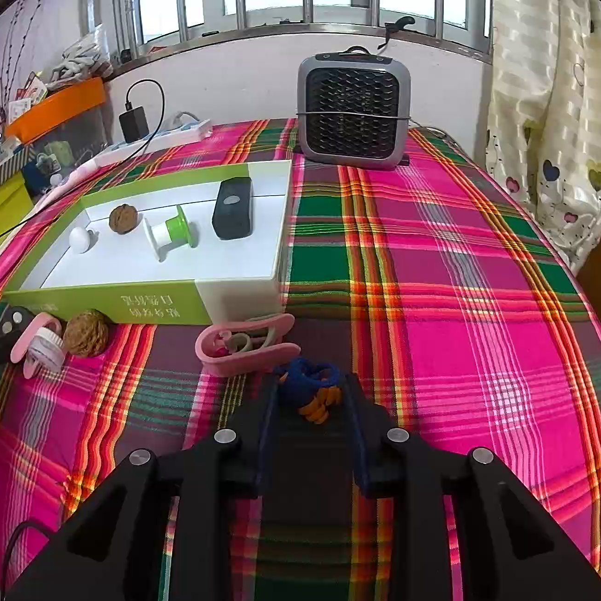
Q1. For a two-finger grasp, how wide is the pink clip located at (212, 341)? Give it in cm. Reply in plain English.
A1. My estimate is 2.4 centimeters.

Q2. Of the white ball located at (79, 238) and the walnut located at (87, 332), which one is farther from the camera? Reply in plain English.
A2. The white ball is the farther one.

Q3. The pink clip located at (212, 341) is how far from the camera? Give it in cm. Reply in plain English.
A3. It's 13.0 centimeters away.

